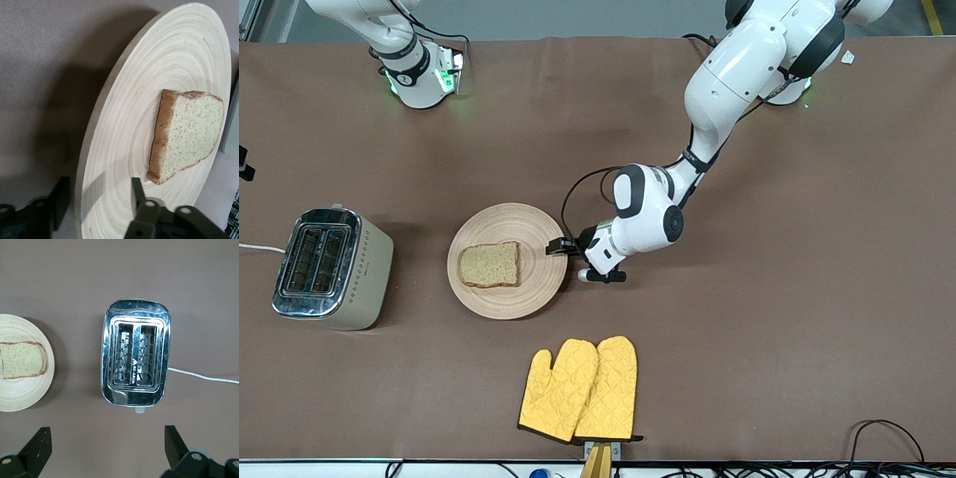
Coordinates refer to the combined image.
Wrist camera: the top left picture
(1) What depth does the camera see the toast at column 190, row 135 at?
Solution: 10.2 in
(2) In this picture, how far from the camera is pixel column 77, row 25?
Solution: 5.4 in
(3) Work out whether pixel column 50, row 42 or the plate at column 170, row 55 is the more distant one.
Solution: the plate at column 170, row 55
